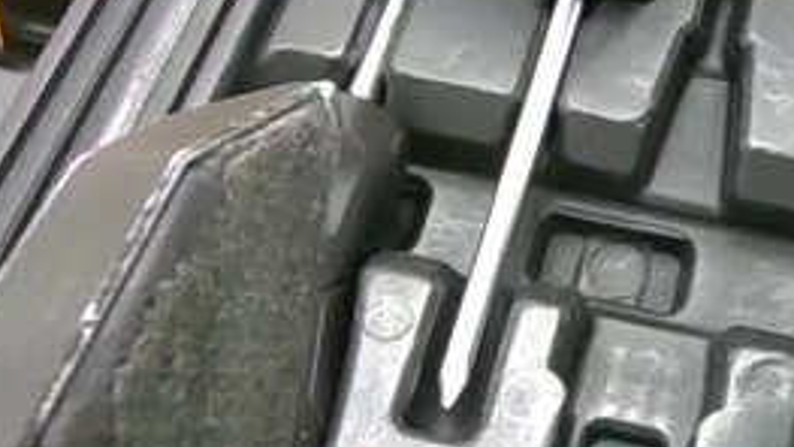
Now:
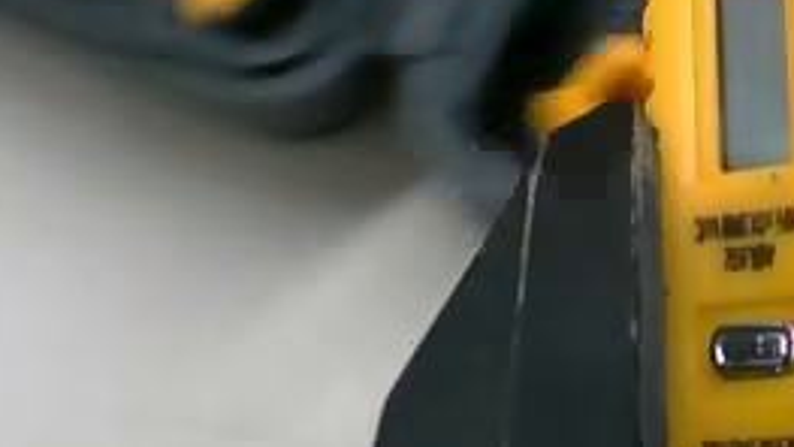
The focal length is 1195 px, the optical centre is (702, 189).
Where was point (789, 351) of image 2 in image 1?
out of view
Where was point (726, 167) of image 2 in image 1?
out of view
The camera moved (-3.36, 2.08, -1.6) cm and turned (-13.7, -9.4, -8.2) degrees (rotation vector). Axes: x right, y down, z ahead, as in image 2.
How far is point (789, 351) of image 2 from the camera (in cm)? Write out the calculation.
Match in image 1: out of view, so can't triangulate
Estimated depth ~ 8.1 cm
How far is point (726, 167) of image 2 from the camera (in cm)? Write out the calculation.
Match in image 1: out of view, so can't triangulate
Estimated depth ~ 8.6 cm
